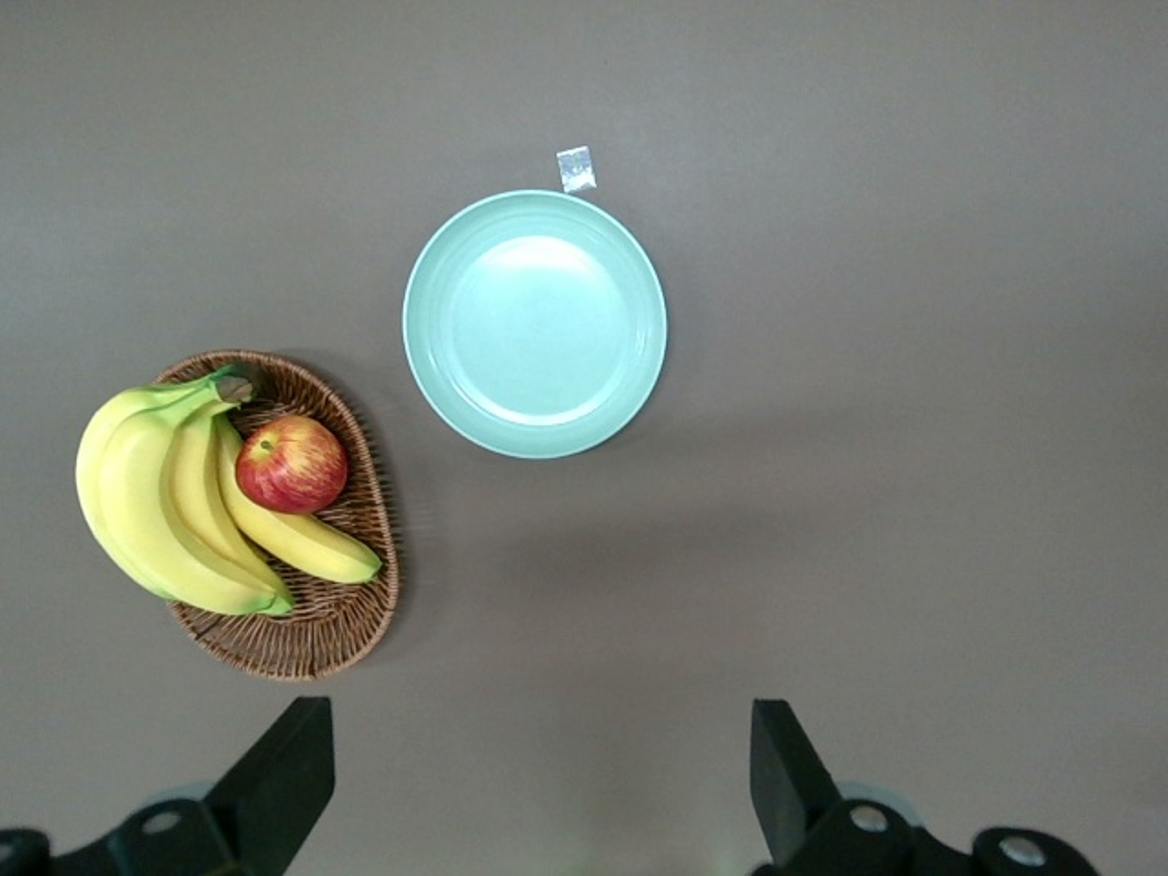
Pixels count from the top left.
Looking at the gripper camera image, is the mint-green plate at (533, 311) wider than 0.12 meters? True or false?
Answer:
true
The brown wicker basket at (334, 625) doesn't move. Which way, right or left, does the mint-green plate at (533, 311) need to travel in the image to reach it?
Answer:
left
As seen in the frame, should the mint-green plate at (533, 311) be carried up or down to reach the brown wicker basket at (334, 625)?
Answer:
down
